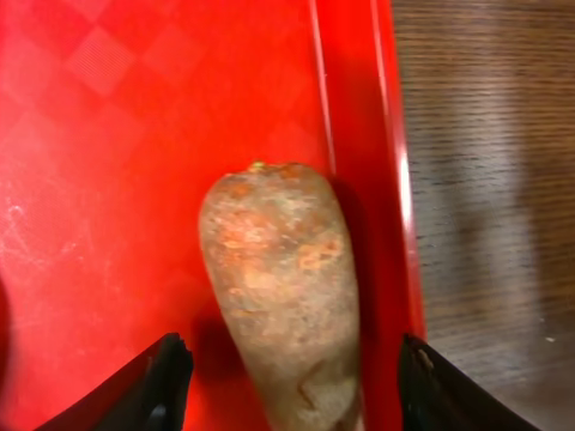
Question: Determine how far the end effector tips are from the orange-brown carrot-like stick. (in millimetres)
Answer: 29 millimetres.

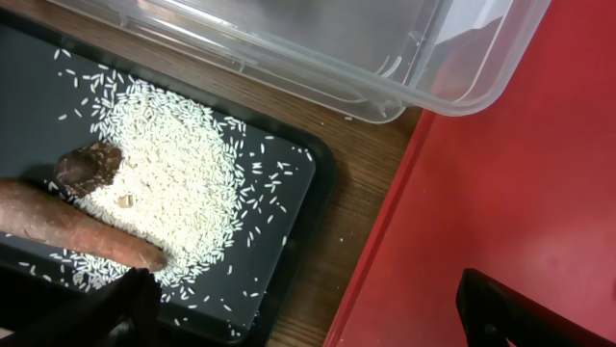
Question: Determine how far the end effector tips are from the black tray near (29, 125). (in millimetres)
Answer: 233 millimetres.

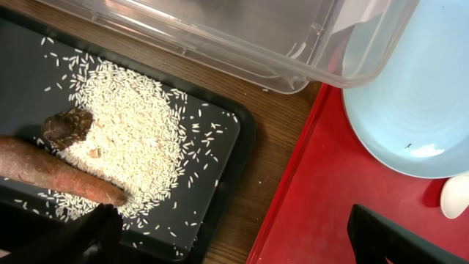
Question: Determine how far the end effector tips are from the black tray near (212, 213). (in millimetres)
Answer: 148 millimetres.

